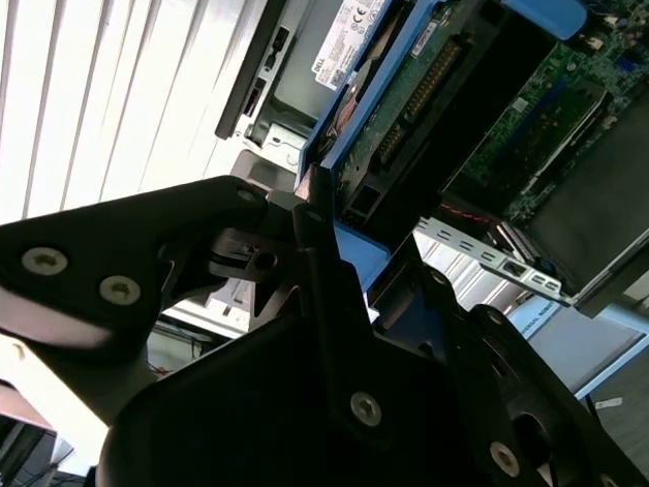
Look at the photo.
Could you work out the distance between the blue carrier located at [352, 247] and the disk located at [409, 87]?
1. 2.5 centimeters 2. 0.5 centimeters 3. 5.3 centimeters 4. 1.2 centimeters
3. 5.3 centimeters
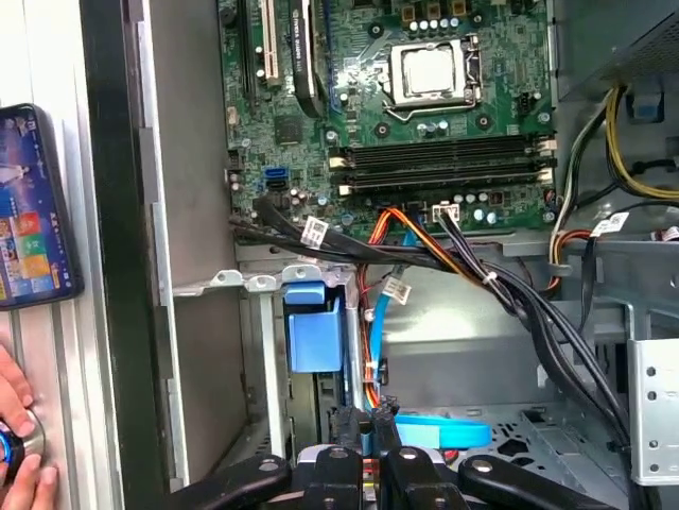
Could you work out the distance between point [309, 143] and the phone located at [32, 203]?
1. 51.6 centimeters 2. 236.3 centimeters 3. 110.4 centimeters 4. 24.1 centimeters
4. 24.1 centimeters
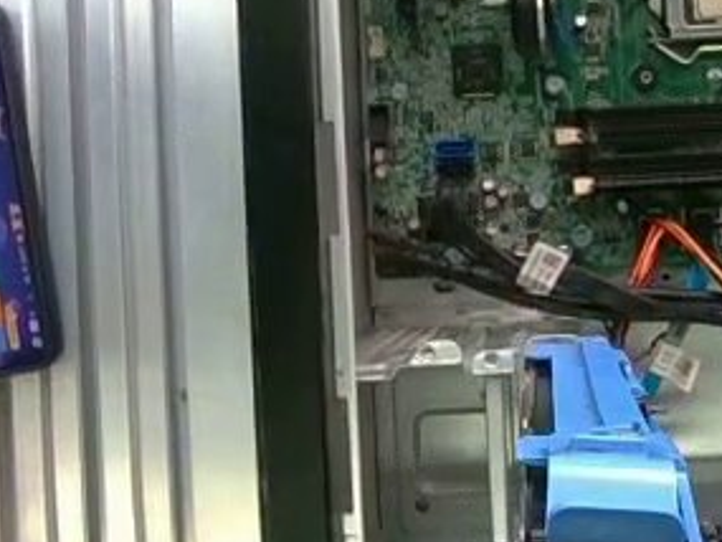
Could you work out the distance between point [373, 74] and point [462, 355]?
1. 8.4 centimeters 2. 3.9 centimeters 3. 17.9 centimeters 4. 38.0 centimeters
3. 17.9 centimeters
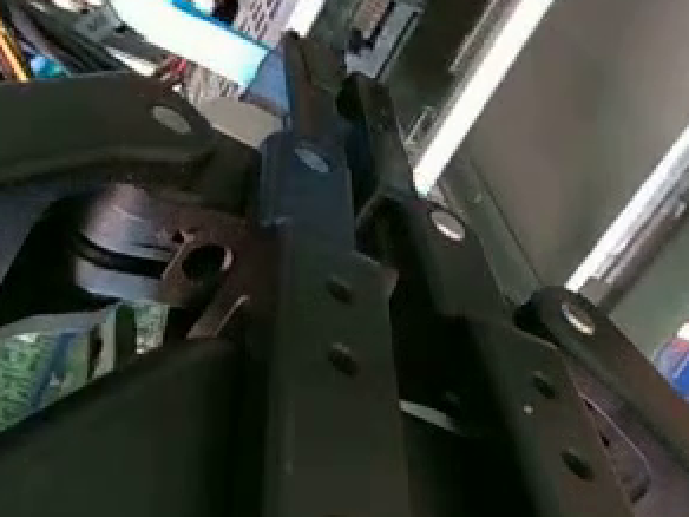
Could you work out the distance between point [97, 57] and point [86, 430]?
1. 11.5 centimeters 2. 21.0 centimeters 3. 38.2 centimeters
2. 21.0 centimeters
